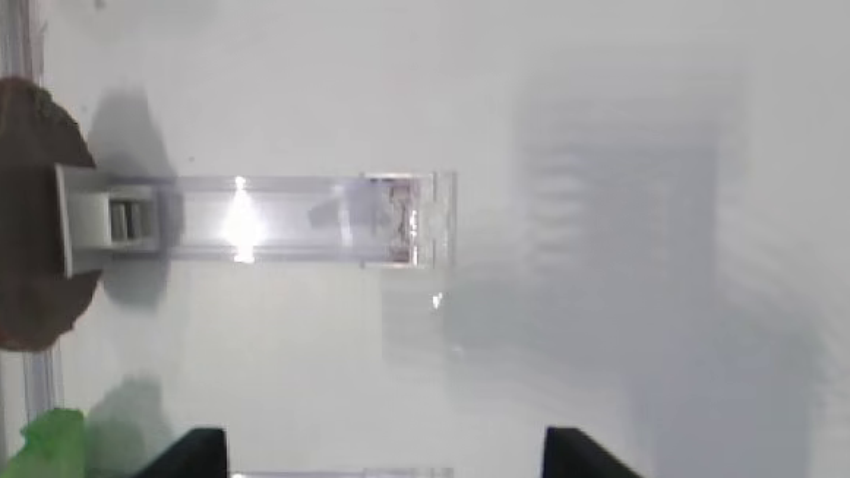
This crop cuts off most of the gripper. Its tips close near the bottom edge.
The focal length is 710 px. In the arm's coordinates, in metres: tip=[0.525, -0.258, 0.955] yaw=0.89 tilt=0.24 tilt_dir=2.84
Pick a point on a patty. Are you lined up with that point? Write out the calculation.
Patty: at (2, 214)
Spot straight below the gripper: (419, 326)
Gap right in the image ≈ -0.122 m
Gap up in the image ≈ 0.043 m
Image right, in the arm's axes = (cos(yaw), sin(yaw)) = (cos(0.89), sin(0.89)) = (0.629, 0.777)
Image up, in the arm's axes = (-sin(yaw), cos(yaw)) = (-0.777, 0.629)
Move = gap right · image right + gap up · image up = -0.122 · (0.629, 0.777) + 0.043 · (-0.777, 0.629) = (-0.110, -0.068) m
New position = tip + move = (0.525, -0.258) + (-0.110, -0.068) = (0.415, -0.326) m
Length of the move = √((-0.110)² + (-0.068)²) = 0.129 m
Lined up (within 0.02 m)? 0.129 ≥ 0.02, so no
